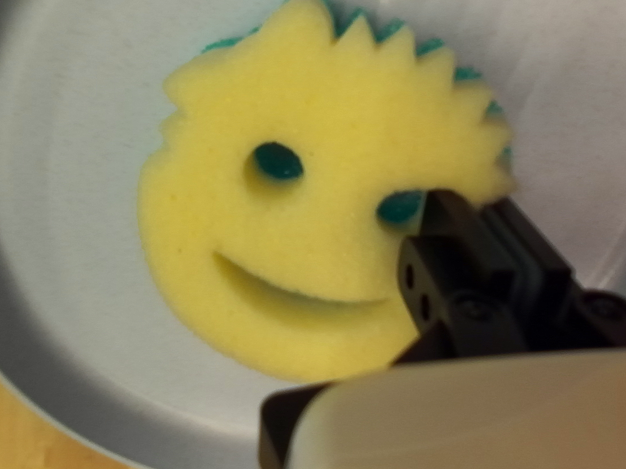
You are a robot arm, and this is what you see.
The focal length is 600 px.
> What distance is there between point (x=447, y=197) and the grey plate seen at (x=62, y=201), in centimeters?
approx 12.0 cm
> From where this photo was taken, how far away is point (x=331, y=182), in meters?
Approximately 0.156 m.
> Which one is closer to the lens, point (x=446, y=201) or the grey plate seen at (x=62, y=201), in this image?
Closer: point (x=446, y=201)
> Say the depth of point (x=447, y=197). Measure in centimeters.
14.9 cm from the camera.
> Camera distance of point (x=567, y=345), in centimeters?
Roughly 12.0 cm from the viewpoint.
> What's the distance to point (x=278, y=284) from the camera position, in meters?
Somewhere near 0.166 m.
